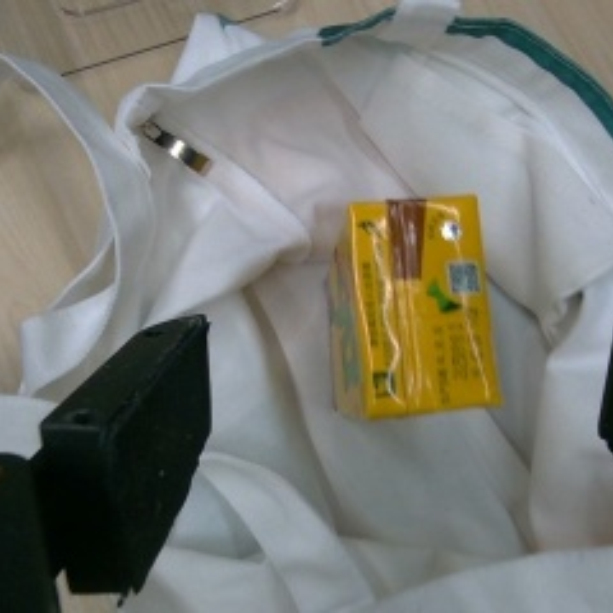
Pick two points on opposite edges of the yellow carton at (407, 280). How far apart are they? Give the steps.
True span ≈ 6.2 cm
Edges: (400, 201), (419, 412)
Span in pixels = √((419 − 400)² + (412 − 201)²) = 212 px
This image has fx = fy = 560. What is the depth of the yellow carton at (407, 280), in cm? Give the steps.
Distance from the camera = focal length × true span ÷ span in pixels = 560 × 6.2 ÷ 212 = 16.4 cm
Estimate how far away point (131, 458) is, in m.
0.069
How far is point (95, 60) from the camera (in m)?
0.272
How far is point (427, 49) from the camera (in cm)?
24.4
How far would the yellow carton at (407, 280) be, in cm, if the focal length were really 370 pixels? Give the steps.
Distance from the camera = focal length × true span ÷ span in pixels = 370 × 6.2 ÷ 212 = 10.8 cm
